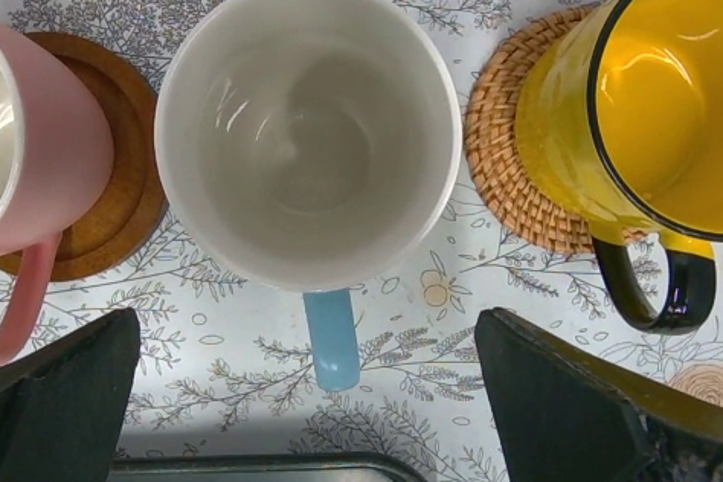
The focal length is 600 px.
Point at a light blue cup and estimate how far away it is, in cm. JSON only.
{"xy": [310, 119], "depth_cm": 25.7}
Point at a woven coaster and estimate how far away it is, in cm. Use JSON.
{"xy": [504, 182], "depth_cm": 26.1}
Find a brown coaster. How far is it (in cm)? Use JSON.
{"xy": [124, 218], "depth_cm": 26.3}
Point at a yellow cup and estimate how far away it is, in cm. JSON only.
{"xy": [656, 112], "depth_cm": 24.9}
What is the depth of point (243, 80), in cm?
20.2
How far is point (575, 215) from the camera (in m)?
0.262
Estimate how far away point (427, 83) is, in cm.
16.6
